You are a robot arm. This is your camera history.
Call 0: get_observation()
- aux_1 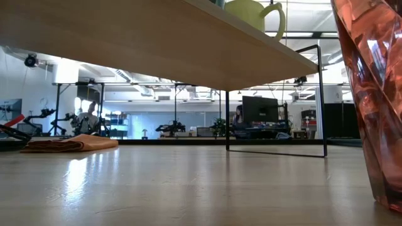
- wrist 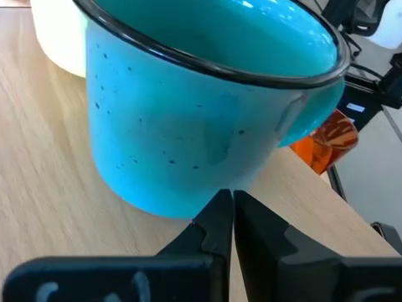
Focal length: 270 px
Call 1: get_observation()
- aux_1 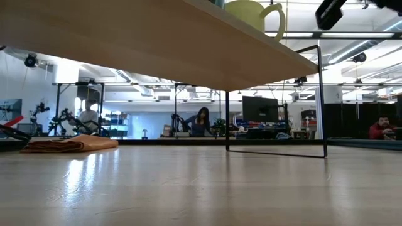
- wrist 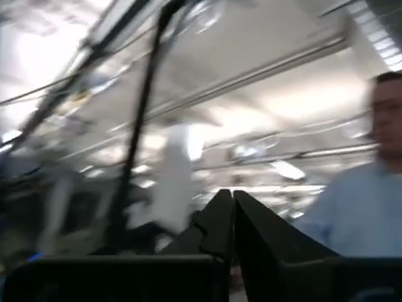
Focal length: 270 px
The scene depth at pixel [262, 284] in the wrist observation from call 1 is 2.6 inches.
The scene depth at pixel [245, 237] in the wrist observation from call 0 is 3.2 inches.
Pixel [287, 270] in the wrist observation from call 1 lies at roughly 2.0 inches from the camera.
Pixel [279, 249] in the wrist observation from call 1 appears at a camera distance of 2.3 inches.
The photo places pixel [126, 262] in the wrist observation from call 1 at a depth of 1.4 inches.
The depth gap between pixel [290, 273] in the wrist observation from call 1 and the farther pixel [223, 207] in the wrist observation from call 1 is 1.4 inches.
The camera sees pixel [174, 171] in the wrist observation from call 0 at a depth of 4.7 inches.
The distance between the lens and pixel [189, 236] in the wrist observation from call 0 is 2.6 inches.
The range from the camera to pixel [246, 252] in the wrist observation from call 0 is 3.2 inches.
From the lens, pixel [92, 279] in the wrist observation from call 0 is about 1.4 inches away.
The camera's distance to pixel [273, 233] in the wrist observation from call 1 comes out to 2.7 inches.
